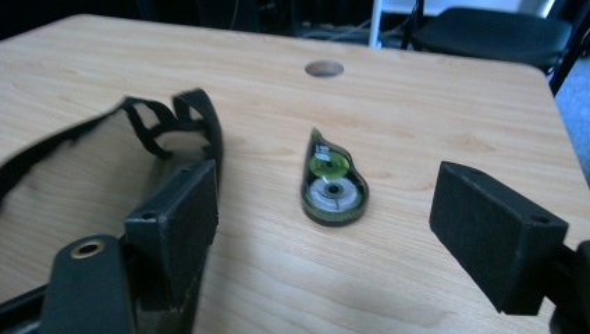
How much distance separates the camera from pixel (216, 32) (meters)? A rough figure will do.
About 0.50 m.

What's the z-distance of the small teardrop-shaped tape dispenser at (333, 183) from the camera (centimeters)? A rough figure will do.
About 22 cm.

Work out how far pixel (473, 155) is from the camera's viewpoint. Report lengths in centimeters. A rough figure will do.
About 26 cm.

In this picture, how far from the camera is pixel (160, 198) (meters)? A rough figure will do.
About 0.07 m.

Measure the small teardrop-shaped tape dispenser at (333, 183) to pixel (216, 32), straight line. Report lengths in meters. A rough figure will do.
About 0.40 m.

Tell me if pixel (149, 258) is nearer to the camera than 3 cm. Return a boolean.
False

